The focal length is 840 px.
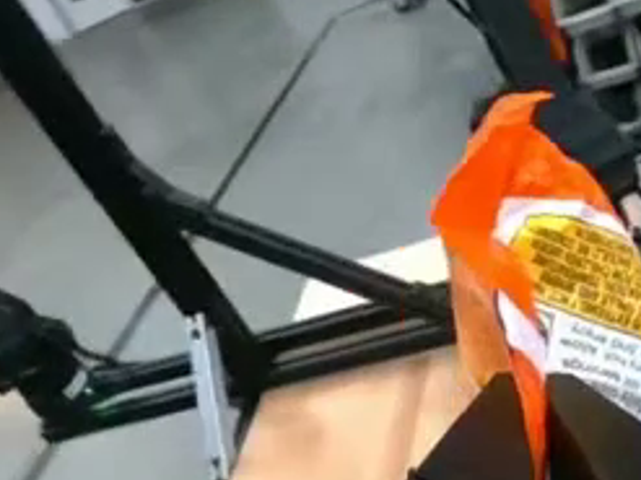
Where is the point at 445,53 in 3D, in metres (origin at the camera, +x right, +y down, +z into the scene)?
(0.588, -0.865, 3.867)

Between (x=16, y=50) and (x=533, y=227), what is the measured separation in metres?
0.641

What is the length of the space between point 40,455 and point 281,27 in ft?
10.657

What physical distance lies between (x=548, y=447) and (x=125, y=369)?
3.031 feet

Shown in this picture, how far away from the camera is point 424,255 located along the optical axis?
889 mm

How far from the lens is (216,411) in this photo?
0.789m

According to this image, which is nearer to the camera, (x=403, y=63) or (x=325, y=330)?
(x=325, y=330)

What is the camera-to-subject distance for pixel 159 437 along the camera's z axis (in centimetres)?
252.4

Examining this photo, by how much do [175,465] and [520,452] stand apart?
2401 mm

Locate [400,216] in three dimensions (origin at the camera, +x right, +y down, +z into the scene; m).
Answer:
(0.281, -0.078, 2.829)

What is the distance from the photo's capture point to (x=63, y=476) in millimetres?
2618

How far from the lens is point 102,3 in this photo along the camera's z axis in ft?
18.981

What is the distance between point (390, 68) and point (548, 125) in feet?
11.427

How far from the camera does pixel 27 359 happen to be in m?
0.930

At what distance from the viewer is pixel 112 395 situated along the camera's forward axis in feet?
3.167

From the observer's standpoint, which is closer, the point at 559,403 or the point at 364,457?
the point at 559,403

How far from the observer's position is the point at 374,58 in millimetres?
4258

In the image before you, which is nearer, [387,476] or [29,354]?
[387,476]

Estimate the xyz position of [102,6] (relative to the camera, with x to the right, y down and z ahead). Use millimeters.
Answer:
(-1387, -1524, 5792)

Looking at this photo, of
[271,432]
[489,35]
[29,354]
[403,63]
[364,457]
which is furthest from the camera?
[403,63]

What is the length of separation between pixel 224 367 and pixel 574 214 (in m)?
0.727

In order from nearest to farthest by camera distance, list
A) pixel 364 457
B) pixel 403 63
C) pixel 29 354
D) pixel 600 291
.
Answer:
pixel 600 291 → pixel 364 457 → pixel 29 354 → pixel 403 63

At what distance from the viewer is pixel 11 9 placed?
0.679 metres
